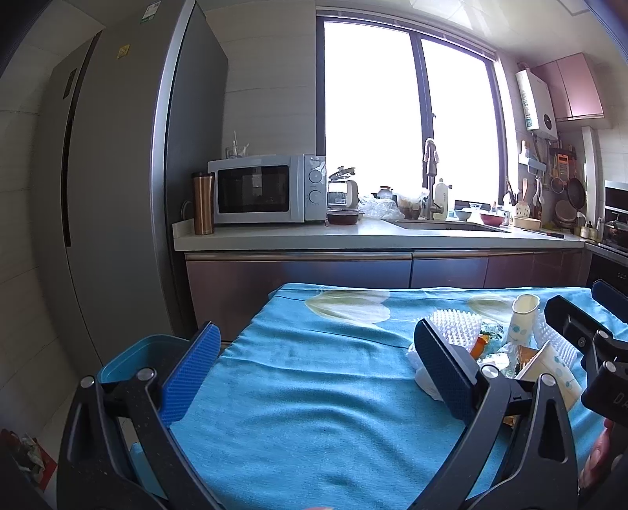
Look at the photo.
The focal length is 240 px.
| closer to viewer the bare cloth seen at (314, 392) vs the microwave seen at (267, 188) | The bare cloth. |
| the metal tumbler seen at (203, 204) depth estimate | 27 inches. |
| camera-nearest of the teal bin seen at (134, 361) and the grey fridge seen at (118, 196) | The teal bin. |
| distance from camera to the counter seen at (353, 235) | 27 inches. |
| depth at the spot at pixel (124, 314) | 24 inches. |
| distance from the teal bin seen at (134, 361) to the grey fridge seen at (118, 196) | 19 inches. |
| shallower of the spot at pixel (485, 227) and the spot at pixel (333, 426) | The spot at pixel (333, 426). |
